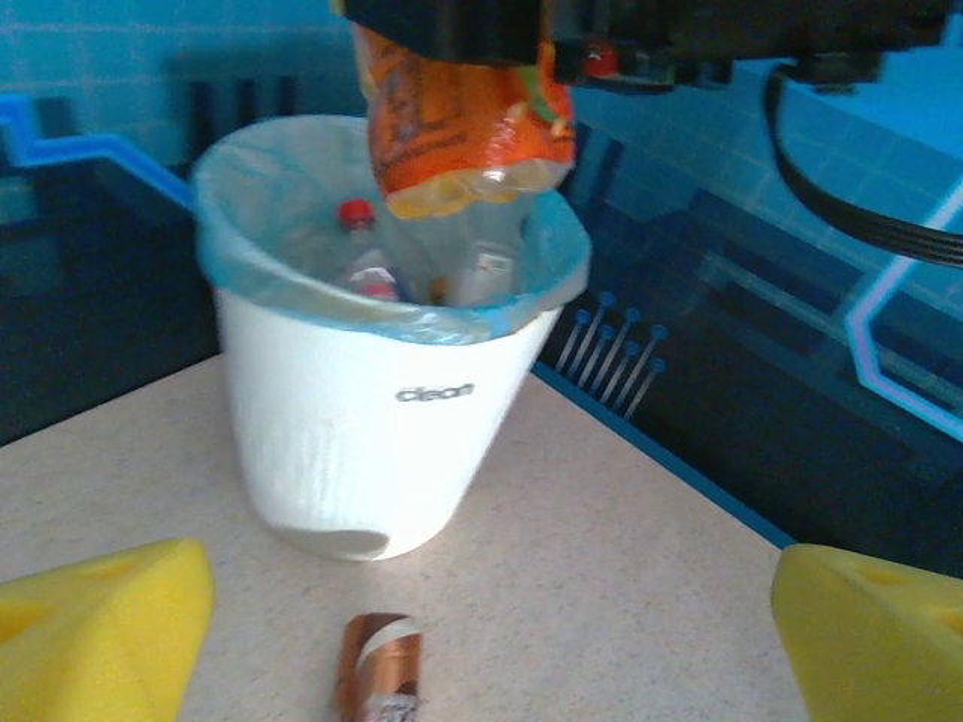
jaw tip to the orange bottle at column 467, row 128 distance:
0.12 m
